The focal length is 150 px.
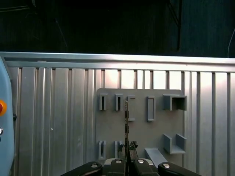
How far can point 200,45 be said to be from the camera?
1.190 metres

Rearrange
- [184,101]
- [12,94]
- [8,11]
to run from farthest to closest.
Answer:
[8,11]
[12,94]
[184,101]

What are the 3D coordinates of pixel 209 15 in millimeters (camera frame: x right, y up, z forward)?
(783, 625, 1213)

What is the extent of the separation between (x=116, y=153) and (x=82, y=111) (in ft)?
0.400

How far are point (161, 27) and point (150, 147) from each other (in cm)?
108.7

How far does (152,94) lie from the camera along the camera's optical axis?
348mm

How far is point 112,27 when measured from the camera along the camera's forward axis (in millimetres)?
1149

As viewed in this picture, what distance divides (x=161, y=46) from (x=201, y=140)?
37.22 inches

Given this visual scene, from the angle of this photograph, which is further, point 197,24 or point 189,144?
point 197,24

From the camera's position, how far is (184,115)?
1.163 ft

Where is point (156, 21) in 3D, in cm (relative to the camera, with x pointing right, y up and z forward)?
(31.7, 55.2, 117.0)

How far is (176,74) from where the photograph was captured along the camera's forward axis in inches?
14.13

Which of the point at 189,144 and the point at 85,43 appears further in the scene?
the point at 85,43

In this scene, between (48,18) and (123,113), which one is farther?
(48,18)

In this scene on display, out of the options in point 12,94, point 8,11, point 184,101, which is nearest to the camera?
point 184,101

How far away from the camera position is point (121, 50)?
1.142 metres

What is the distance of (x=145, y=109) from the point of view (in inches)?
13.62

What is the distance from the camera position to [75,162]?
0.344 metres

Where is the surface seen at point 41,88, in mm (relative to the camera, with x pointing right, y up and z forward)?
(-181, 4, 344)

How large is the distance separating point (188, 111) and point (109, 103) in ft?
0.633

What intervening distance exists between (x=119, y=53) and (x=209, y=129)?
0.899 meters

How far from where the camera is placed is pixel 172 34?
117.2 cm

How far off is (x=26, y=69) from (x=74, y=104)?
0.467 ft
